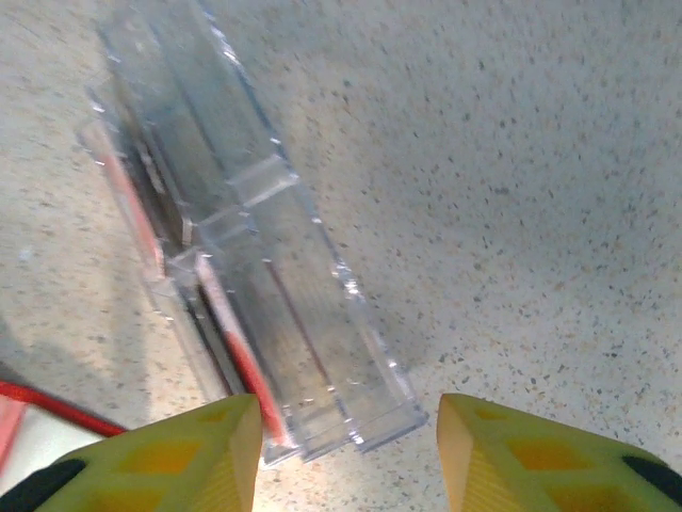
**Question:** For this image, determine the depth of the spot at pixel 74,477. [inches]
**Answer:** 2.4 inches

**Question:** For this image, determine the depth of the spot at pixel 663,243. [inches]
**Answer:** 8.6 inches

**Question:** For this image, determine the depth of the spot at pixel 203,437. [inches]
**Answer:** 2.8 inches

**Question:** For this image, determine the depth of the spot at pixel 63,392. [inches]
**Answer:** 9.4 inches

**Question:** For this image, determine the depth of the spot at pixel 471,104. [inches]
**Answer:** 9.3 inches

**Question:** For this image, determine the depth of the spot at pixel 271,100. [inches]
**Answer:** 9.7 inches

